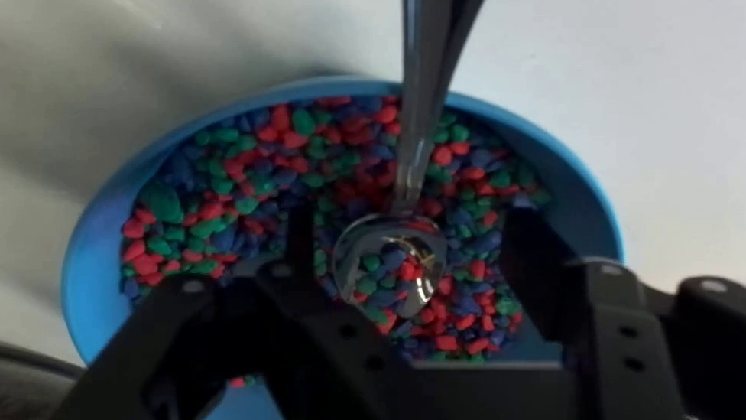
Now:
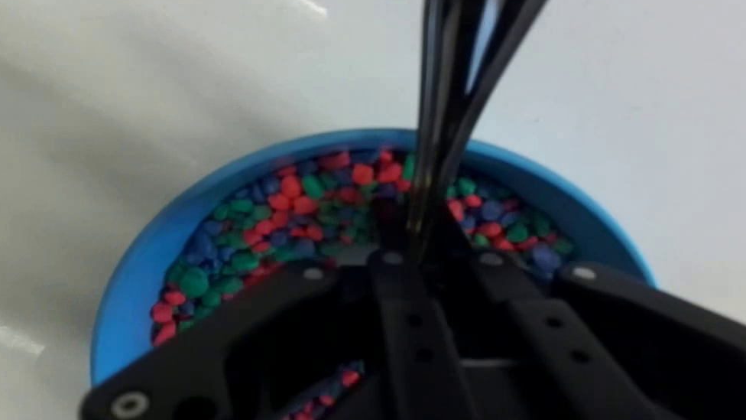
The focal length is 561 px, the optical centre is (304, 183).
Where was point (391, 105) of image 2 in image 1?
[387, 24]
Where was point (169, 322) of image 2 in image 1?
[139, 238]
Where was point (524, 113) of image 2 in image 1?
[521, 47]
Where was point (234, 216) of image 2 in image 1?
[217, 143]
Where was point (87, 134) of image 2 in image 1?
[41, 21]
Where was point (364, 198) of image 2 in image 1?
[355, 136]
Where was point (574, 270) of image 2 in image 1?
on the gripper
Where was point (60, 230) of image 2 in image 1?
[9, 123]
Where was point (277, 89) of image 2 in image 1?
out of view
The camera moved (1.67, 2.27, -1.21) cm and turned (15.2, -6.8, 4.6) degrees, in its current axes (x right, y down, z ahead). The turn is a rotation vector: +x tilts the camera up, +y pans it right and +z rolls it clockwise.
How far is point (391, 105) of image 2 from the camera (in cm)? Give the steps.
Same point in image 1: (387, 24)
Lens distortion: small
With the camera's turn undone = (387, 24) rotated by (-15.2, 6.8, -4.6) degrees = (445, 166)
Parallax in y = 166 − 105 = 61 px
Pixels from centre = 166 − 183 = -17 px
Depth = (focal length × move down − pixels from centre × move ahead) / parallax = (561 × 2.27 − (-17) × (-1.21)) / 61 = (1273.47 − 20.57) / 61 = 1252.9 / 61 = 20.5 cm
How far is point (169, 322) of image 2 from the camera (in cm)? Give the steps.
Same point in image 1: (139, 238)
Lens distortion: small
With the camera's turn undone = (139, 238) rotated by (-15.2, 6.8, -4.6) degrees = (212, 404)
Parallax in y = 404 − 322 = 82 px
Pixels from centre = 404 − 183 = 221 px
Depth = (focal length × move down − pixels from centre × move ahead) / parallax = (561 × 2.27 − 221 × (-1.21)) / 82 = (1273.47 − (-267.41)) / 82 = 1540.88 / 82 = 18.8 cm
